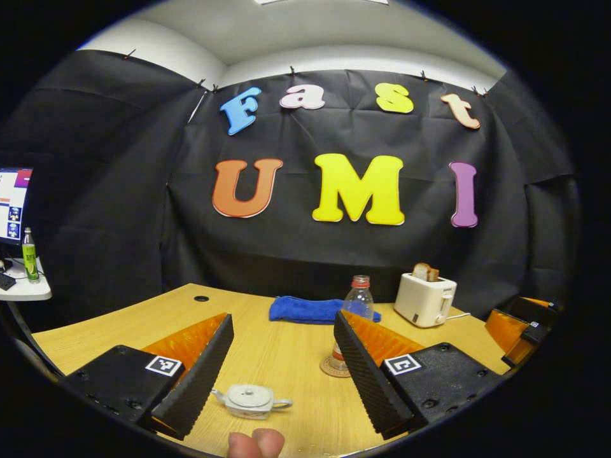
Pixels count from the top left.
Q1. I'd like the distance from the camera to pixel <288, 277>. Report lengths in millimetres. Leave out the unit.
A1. 720

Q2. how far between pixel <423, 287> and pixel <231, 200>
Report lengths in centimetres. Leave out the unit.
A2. 75.9

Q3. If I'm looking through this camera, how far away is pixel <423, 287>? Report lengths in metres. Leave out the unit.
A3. 0.467

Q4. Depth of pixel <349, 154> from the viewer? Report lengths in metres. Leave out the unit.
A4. 0.722

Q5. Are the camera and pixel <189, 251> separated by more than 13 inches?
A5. Yep.

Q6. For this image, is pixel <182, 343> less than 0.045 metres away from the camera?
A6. Nope.

